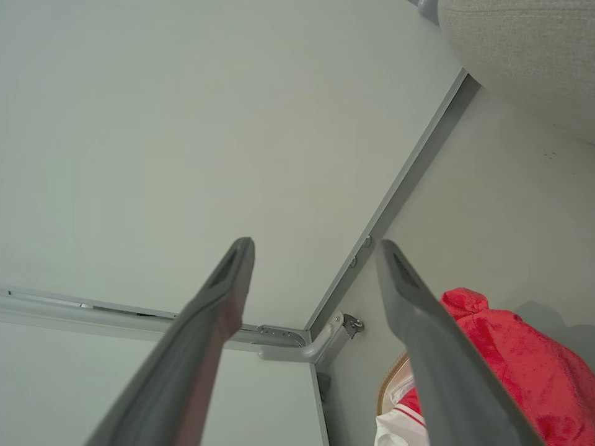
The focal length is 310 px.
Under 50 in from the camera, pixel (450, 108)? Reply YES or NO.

YES

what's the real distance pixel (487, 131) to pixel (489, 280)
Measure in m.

approx. 0.329 m

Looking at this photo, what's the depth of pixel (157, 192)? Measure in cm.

approx. 73.9 cm

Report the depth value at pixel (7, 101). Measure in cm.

approx. 58.1 cm

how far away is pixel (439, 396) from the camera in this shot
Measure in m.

approx. 0.058 m

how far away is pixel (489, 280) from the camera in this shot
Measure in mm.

approx. 556 mm

